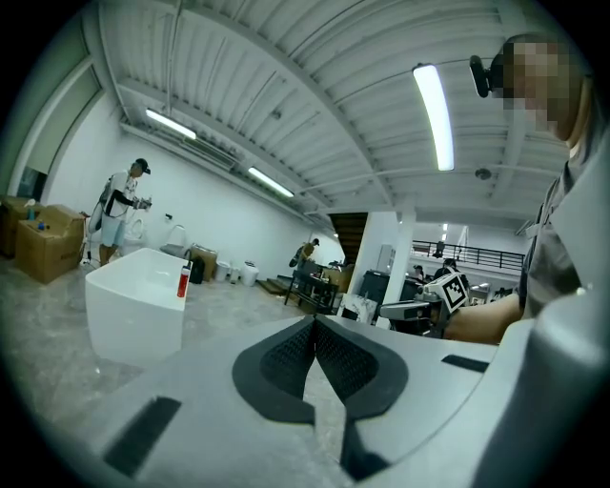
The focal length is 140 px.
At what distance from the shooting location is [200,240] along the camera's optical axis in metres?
3.170

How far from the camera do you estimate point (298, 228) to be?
5212 millimetres

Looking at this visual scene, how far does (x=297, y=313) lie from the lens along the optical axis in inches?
115.55

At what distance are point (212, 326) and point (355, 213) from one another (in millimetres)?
3834

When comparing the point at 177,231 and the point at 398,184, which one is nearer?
the point at 398,184

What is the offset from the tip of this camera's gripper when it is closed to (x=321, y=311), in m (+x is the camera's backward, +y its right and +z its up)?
(-2.672, 0.231, -1.313)

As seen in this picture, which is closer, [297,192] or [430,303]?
[430,303]

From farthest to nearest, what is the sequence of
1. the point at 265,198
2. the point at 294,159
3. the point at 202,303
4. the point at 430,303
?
1. the point at 265,198
2. the point at 294,159
3. the point at 202,303
4. the point at 430,303

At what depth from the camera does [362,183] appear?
2.669 metres

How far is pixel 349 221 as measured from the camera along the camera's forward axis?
13.325 feet

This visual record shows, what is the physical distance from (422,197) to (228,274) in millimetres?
4813

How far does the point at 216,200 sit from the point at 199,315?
296.1cm

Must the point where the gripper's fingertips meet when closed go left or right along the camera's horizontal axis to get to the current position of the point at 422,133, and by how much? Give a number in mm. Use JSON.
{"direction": "right", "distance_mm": 1336}

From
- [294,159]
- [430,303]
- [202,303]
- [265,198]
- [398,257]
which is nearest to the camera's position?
[430,303]

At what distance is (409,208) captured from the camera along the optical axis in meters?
2.337

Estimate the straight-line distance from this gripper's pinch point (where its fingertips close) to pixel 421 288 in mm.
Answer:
323

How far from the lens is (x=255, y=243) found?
420.9 cm

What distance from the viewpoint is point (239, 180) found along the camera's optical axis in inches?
132.86

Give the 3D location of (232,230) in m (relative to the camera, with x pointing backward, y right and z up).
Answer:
(-3.692, -2.156, 0.399)

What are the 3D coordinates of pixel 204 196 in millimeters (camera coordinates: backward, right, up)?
(-3099, -2694, 1222)

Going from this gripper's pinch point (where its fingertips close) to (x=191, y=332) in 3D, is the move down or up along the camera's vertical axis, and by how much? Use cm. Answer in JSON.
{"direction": "down", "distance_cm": 88.6}

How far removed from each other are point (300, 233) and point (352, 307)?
11.789 feet

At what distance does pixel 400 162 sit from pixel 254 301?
361.5 cm

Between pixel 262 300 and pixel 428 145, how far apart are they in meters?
3.935

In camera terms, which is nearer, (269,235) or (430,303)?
(430,303)

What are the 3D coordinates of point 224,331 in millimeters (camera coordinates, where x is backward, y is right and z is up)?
(-1446, -1040, -1057)

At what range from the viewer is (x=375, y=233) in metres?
3.323
